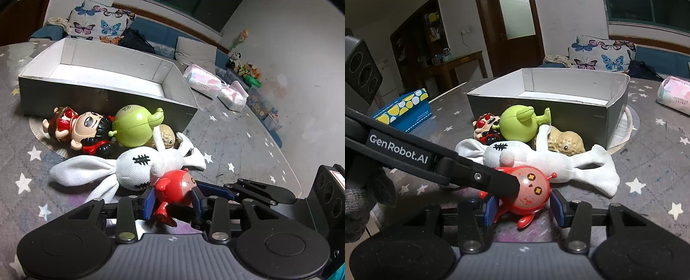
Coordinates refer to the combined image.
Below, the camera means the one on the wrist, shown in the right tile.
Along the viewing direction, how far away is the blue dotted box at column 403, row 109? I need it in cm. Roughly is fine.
Depth: 42 centimeters.
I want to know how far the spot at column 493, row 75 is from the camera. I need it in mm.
2570 millimeters.
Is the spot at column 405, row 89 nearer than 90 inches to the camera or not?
no
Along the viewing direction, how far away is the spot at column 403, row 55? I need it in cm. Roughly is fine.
344 centimeters or so.
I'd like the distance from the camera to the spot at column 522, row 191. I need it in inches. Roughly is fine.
Estimated at 5 inches.
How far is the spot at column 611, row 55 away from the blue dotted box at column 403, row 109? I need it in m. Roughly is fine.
About 1.62 meters apart.
